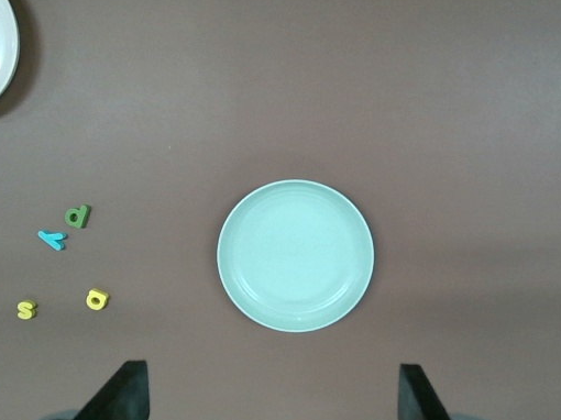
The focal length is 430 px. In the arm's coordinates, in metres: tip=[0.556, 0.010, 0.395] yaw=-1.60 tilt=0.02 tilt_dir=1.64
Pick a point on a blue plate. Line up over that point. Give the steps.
Blue plate: at (296, 244)
Going straight down, the gripper lands at: (299, 228)
Offset right in the picture ≈ -0.004 m
Offset up in the picture ≈ -0.021 m
Picture right, in the arm's axes = (cos(yaw), sin(yaw)) = (cos(-1.60), sin(-1.60)) = (-0.029, -1.000)
Picture up, in the arm's axes = (-sin(yaw), cos(yaw)) = (1.000, -0.029)
Move = offset right × picture right + offset up × picture up = -0.004 × (-0.029, -1.000) + (-0.021) × (1.000, -0.029) = (-0.021, 0.005) m
Goal = tip + move = (0.556, 0.010) + (-0.021, 0.005) = (0.535, 0.015) m
Length of the move = √((-0.021)² + 0.005²) = 0.022 m
Lined up already (within 0.02 m)? 0.022 ≥ 0.02, so no
